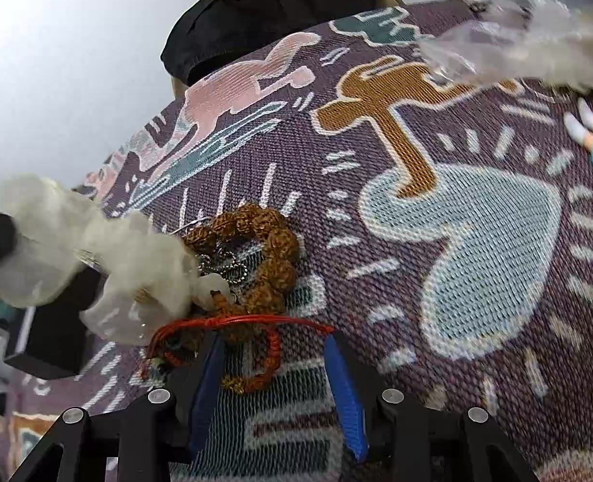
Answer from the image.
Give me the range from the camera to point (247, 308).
13.7 centimeters or so.

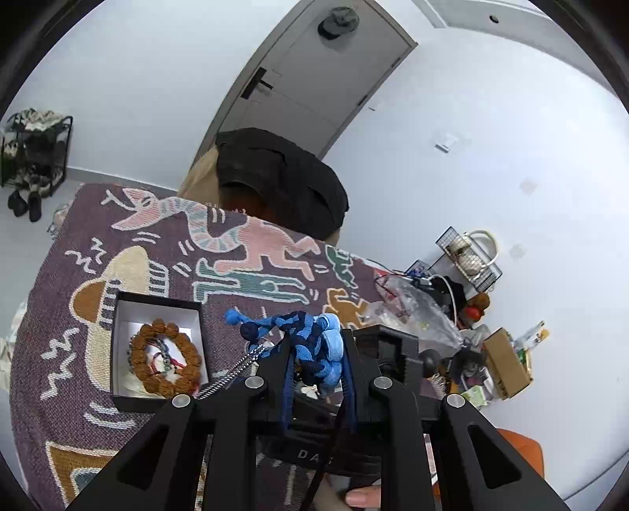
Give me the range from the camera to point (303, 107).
138.6 centimeters or so.

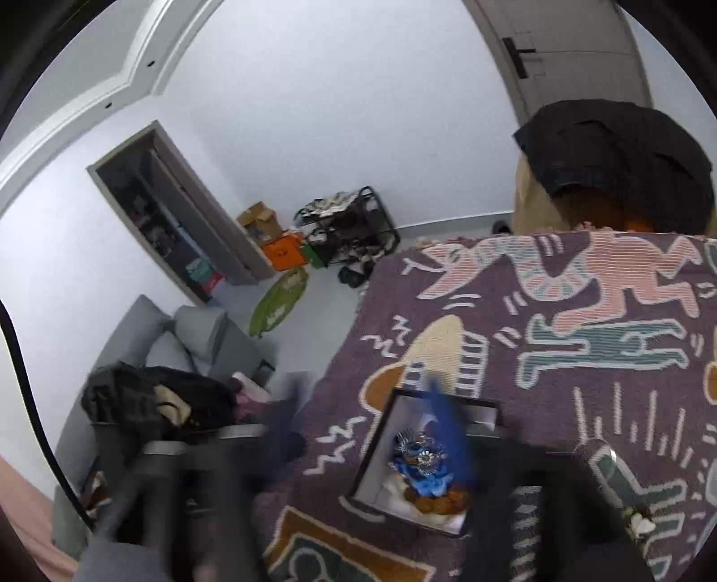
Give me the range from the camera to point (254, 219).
225.3 centimeters or so.

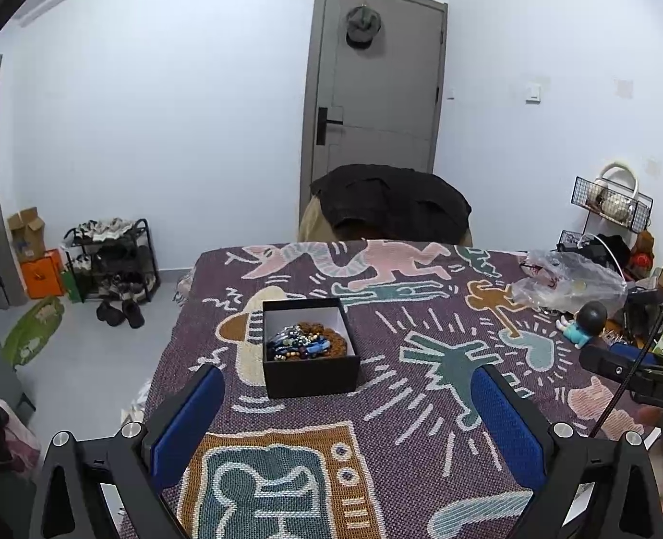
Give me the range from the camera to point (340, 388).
32.0 centimeters or so.

